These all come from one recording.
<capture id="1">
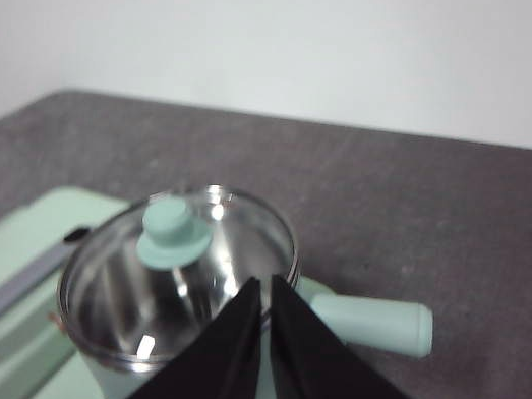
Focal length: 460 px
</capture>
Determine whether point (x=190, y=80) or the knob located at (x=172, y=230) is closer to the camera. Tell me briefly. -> Closer: the knob located at (x=172, y=230)
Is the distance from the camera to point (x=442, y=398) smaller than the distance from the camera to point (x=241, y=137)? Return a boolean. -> true
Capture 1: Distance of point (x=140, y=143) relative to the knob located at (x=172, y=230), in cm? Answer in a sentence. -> I'd say 54.5 cm.
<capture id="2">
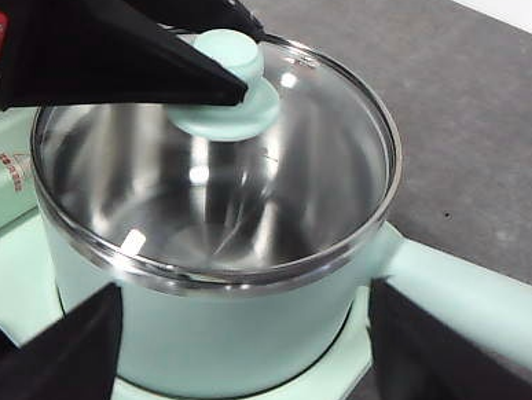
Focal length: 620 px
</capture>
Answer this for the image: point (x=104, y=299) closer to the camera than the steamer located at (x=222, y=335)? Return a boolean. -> true
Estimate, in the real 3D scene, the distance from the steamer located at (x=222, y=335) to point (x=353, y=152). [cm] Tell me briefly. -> About 10.6 cm apart.
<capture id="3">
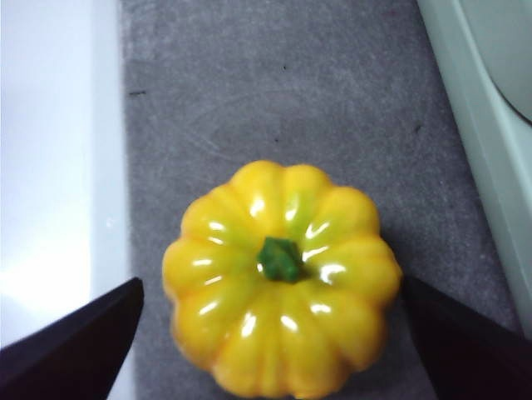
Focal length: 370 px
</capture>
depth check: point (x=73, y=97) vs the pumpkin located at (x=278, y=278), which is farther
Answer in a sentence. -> Point (x=73, y=97) is further.
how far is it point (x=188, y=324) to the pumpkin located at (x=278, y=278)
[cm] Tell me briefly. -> Around 3.0 cm.
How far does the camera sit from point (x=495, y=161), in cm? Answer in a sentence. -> It's 12.5 cm away.
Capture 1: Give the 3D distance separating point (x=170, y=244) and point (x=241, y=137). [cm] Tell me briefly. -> Best guess: 50.3 cm.
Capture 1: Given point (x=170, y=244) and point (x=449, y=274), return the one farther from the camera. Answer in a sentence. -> Point (x=449, y=274) lies farther out.
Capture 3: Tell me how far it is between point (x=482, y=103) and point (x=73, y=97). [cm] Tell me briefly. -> About 19.3 cm, straight-line.
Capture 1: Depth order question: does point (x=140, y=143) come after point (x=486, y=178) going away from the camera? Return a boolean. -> true
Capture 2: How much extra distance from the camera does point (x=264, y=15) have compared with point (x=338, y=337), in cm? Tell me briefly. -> Roughly 31.6 cm farther from the camera.
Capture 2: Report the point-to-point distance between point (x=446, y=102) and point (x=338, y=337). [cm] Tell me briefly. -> About 31.6 cm, straight-line.
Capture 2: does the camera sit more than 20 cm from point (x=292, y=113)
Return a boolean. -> true
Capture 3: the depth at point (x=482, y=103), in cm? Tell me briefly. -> Estimated at 12.8 cm.
